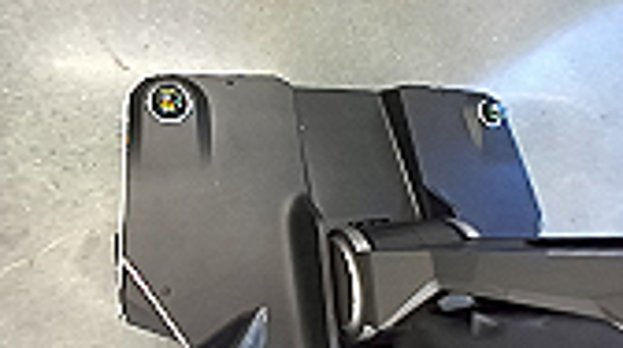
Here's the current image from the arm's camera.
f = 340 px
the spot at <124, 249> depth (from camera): 384 mm
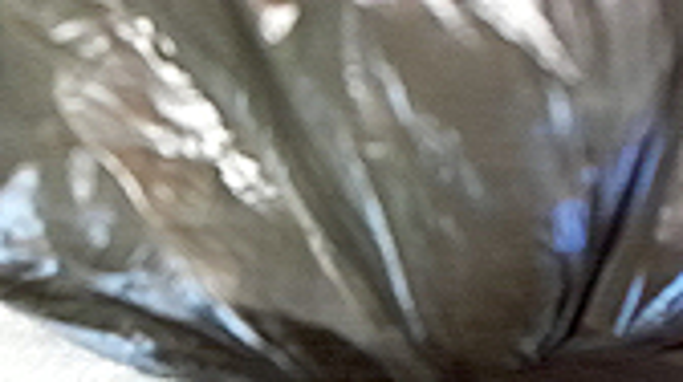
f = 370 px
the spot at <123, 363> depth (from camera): 136 mm
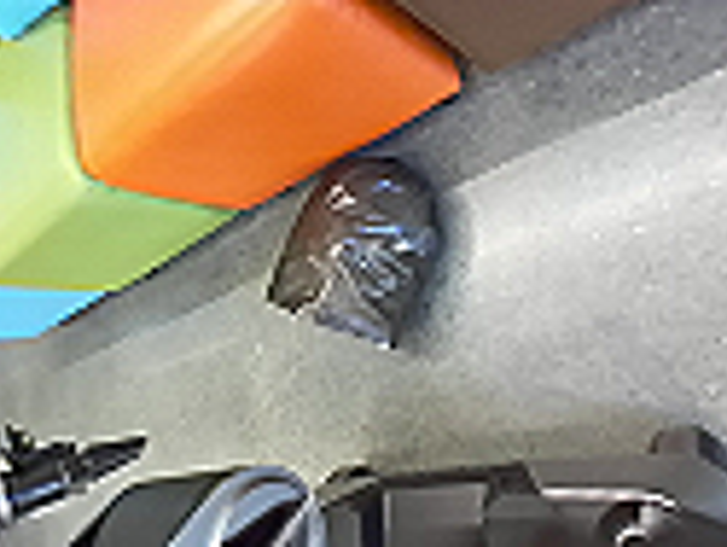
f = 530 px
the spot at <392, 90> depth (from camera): 816 mm
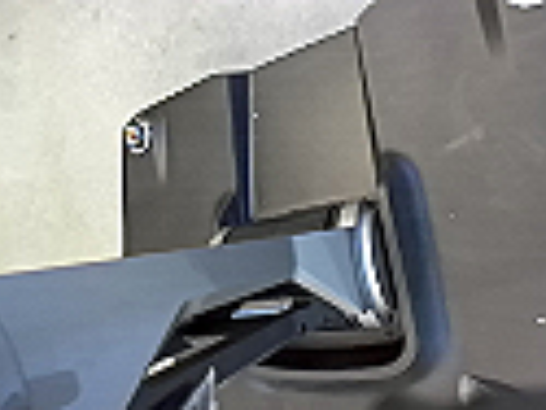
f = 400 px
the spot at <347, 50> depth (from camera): 511 mm
